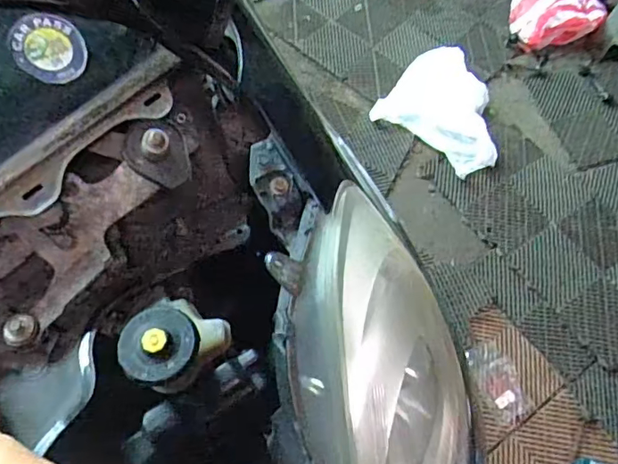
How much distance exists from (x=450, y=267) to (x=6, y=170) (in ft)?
4.27

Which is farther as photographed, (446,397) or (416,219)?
(416,219)

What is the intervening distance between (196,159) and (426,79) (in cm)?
140.8

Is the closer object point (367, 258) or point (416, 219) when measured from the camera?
point (367, 258)

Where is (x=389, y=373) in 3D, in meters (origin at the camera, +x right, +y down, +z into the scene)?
(0.075, 0.132, 0.496)

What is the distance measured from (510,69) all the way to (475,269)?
2.709 ft

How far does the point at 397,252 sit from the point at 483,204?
1.22 metres

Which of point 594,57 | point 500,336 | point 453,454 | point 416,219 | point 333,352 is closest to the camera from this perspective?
point 333,352

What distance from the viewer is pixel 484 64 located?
1.94 metres

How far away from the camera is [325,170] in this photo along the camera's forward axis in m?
0.53

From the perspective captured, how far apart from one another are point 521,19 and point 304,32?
818 millimetres

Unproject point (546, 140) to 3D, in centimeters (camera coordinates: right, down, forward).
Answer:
(81.2, -31.3, 179.5)

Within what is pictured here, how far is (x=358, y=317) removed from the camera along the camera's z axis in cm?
49.5

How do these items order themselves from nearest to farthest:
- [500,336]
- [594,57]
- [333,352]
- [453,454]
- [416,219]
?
[333,352], [453,454], [500,336], [416,219], [594,57]

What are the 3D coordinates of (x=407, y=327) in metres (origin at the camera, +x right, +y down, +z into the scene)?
(0.096, 0.093, 0.520)

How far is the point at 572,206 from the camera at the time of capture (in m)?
1.67

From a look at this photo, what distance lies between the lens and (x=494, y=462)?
1.35 m

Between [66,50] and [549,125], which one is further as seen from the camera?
[549,125]

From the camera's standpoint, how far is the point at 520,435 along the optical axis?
1350 millimetres

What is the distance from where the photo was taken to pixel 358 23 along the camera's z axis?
6.643 feet

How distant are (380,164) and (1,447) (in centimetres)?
147.4

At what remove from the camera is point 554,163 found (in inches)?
68.51

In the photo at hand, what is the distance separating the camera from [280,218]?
53.6cm
